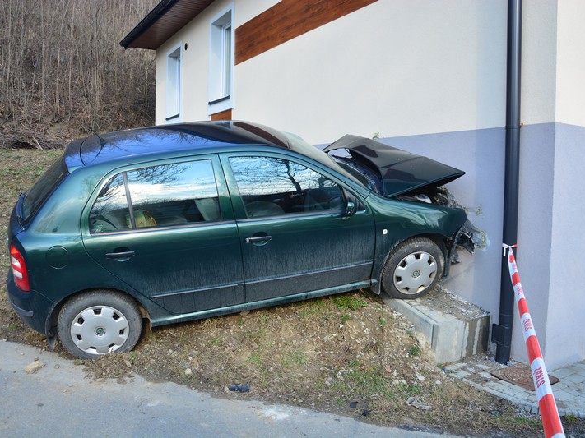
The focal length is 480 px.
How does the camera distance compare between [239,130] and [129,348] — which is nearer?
[129,348]

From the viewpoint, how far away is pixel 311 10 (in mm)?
7299

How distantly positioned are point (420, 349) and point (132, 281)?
8.13ft

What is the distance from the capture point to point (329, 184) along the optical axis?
165 inches

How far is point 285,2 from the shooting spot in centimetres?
785

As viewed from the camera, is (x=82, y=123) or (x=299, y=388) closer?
(x=299, y=388)

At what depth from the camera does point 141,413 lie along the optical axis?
319 cm

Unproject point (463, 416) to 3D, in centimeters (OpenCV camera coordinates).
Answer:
(123, 142, 349)

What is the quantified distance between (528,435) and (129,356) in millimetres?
2958

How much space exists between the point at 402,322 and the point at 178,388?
81.5 inches

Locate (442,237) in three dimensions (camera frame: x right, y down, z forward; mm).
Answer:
(1413, 171, 4567)

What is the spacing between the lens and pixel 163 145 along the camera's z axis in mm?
3963

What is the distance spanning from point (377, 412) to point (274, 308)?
1.38m

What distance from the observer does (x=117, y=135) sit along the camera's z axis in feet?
14.7

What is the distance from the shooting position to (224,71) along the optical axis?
1040cm

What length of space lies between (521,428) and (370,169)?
2575 mm

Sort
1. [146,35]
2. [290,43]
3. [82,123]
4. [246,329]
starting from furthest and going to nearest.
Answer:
[82,123]
[146,35]
[290,43]
[246,329]

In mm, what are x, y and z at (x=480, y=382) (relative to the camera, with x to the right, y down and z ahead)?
(1572, 1367, 4042)

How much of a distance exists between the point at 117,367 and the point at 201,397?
29.0 inches

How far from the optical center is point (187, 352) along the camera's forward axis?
155 inches

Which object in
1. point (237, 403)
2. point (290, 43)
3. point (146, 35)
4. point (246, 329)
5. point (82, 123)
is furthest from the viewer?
point (82, 123)

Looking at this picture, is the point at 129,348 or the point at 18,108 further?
the point at 18,108

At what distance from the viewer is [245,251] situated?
385 centimetres
